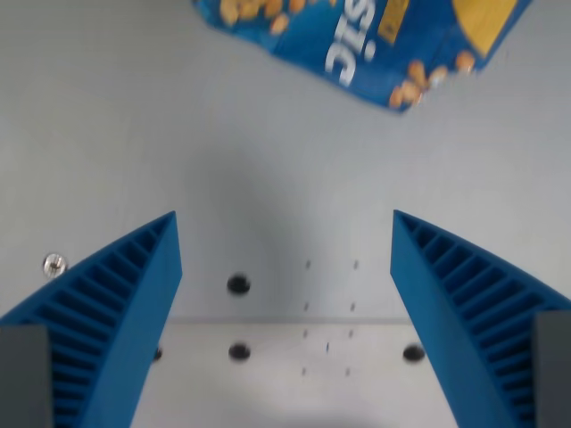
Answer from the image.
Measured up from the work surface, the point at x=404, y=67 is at 28 mm.
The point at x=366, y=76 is 22 mm above the work surface.
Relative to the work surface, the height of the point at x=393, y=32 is 23 mm.
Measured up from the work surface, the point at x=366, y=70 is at 22 mm.
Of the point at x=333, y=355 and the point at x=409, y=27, the point at x=333, y=355 is lower.
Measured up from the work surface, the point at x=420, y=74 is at 31 mm.
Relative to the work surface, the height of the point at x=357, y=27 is 16 mm.
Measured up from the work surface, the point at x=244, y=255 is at 0 mm.
